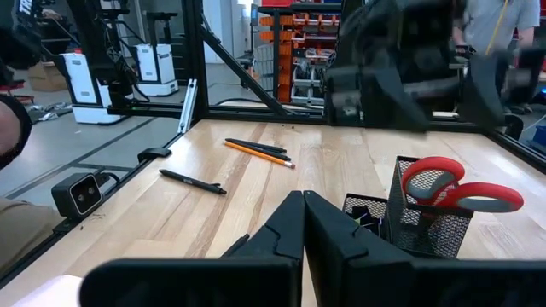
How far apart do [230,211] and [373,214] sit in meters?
0.190

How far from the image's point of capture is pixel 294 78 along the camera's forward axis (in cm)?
241.1

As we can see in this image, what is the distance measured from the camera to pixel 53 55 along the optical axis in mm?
2859

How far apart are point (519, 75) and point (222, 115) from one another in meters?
0.620

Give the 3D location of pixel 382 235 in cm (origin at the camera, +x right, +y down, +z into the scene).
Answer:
(12.3, 9.2, 30.9)

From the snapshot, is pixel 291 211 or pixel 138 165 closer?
pixel 291 211

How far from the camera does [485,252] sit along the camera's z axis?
1.049 feet

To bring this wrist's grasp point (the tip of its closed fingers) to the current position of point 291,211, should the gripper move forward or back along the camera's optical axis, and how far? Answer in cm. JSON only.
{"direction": "back", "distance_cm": 2.7}

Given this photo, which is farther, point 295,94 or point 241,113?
point 295,94

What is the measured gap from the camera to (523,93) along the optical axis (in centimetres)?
24.3

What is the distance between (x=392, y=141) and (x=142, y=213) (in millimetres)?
526

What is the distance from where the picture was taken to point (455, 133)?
682 mm

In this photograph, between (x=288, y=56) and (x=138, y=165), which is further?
(x=288, y=56)

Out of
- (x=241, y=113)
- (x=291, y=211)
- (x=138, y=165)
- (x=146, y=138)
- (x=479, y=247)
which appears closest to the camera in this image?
(x=291, y=211)

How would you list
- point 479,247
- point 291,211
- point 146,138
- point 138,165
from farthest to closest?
point 146,138 > point 138,165 > point 479,247 > point 291,211

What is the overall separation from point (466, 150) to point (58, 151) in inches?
116.37

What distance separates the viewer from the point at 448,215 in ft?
0.753

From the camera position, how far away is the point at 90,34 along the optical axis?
64.3 centimetres

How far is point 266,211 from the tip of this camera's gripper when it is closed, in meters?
0.285

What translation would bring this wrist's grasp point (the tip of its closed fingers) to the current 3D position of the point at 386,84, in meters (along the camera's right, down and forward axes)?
(0.089, -0.080, 0.132)

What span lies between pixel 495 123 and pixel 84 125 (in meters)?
3.640

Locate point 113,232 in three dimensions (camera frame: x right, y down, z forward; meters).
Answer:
(-0.201, 0.098, 0.342)

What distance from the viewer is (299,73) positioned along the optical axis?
2.397 metres

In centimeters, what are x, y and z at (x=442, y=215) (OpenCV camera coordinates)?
(14.4, 5.2, 23.2)

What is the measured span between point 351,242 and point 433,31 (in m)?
0.262

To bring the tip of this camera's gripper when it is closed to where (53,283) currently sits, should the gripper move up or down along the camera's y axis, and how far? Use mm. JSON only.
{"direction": "down", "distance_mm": 108}

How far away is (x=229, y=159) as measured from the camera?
534 mm
